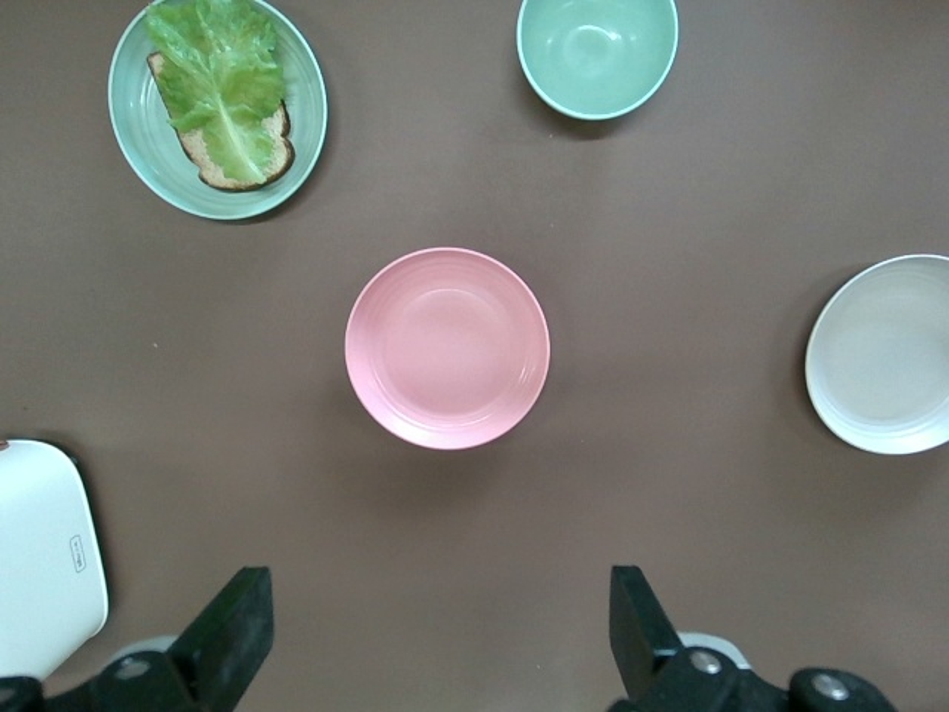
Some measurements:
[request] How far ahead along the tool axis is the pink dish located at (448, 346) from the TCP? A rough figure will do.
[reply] about 0.42m
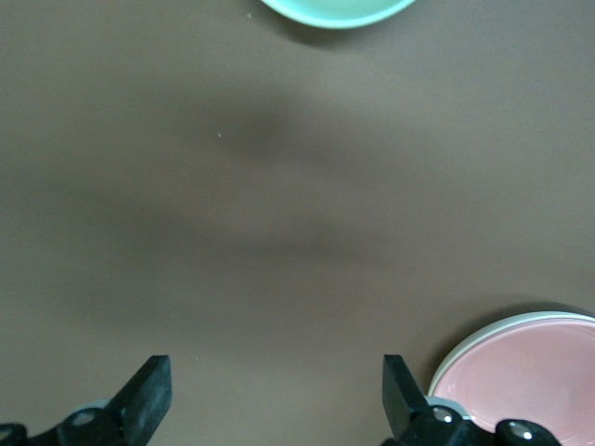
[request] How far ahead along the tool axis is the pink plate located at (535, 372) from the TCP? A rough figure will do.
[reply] about 0.17m
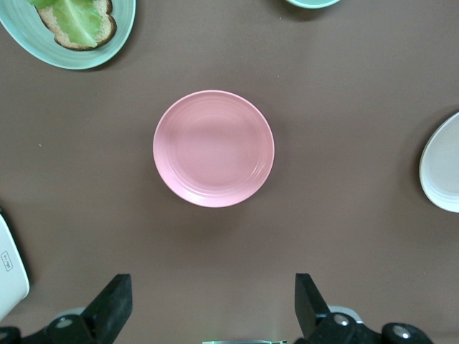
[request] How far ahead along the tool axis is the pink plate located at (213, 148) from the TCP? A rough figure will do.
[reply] about 0.32m
